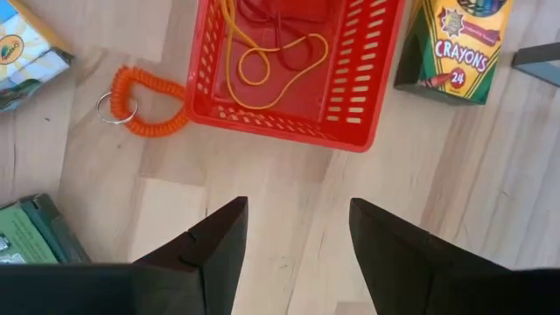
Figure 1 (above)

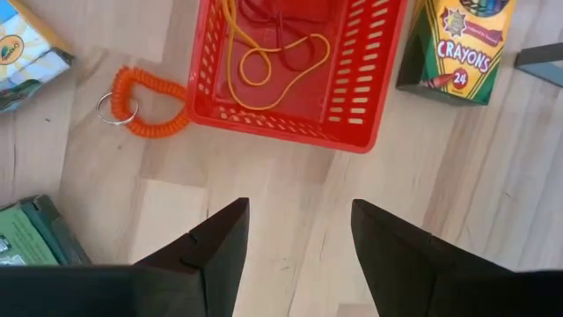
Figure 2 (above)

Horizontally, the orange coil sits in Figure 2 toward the left.
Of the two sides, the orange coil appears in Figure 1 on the left.
